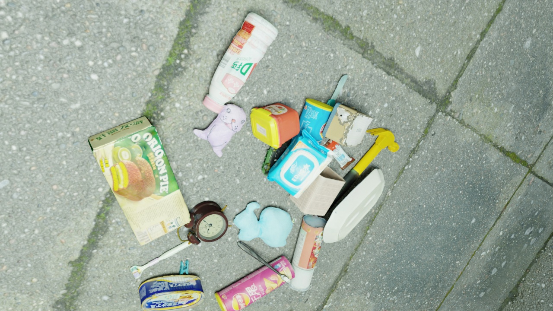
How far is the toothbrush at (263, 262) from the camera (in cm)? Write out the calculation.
Edge pixels: (237, 242), (290, 281)
True span across the view ≈ 17.1 cm
Apparent span = √((290 − 237)² + (281 − 242)²) = 66 px
Focal length ≈ 400 px
Depth = focal length × true span ÷ apparent span = 400 × 17.1 ÷ 66 = 103.6 cm
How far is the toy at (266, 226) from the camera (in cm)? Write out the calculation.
Edge pixels: (233, 218), (291, 230)
True span across the view ≈ 14.8 cm
Apparent span = √((291 − 233)² + (230 − 218)²) = 59 px
Depth = focal length × true span ÷ apparent span = 400 × 14.8 ÷ 59 = 100.3 cm
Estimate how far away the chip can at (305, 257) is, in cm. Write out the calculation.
Edge pixels: (316, 216), (297, 291)
True span across the view ≈ 21.7 cm
Apparent span = √((316 − 297)² + (291 − 216)²) = 77 px
Depth = focal length × true span ÷ apparent span = 400 × 21.7 ÷ 77 = 112.7 cm
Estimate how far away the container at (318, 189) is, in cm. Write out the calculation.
Edge pixels: (300, 210), (342, 178)
True span across the view ≈ 13.6 cm
Apparent span = √((342 − 300)² + (210 − 178)²) = 53 px
Depth = focal length × true span ÷ apparent span = 400 × 13.6 ÷ 53 = 102.6 cm
